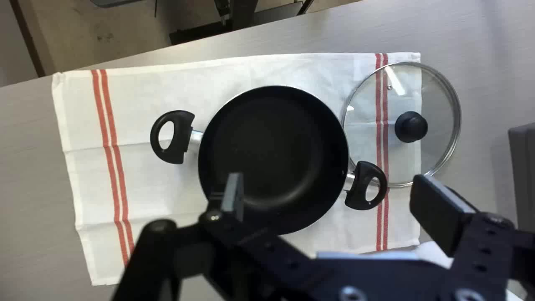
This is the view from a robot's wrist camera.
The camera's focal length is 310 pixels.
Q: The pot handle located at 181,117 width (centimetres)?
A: roughly 5.8 cm
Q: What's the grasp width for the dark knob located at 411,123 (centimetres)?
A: roughly 5.8 cm
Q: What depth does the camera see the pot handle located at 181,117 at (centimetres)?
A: roughly 47.6 cm
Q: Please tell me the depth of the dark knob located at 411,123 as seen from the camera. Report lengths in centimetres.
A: roughly 58.5 cm
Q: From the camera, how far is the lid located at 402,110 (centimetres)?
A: roughly 60.9 cm
